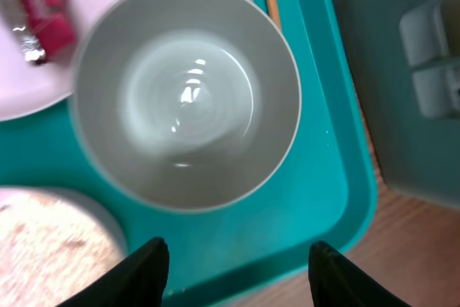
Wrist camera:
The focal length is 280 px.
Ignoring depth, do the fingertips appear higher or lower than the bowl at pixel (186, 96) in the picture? In the picture, the fingertips appear lower than the bowl at pixel (186, 96).
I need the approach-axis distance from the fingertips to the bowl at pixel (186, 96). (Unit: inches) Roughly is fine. Still 4 in.
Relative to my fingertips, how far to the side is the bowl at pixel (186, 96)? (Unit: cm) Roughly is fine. It comes to 4 cm left.
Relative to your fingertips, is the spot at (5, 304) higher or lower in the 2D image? In the 2D image, the spot at (5, 304) appears lower than the fingertips.
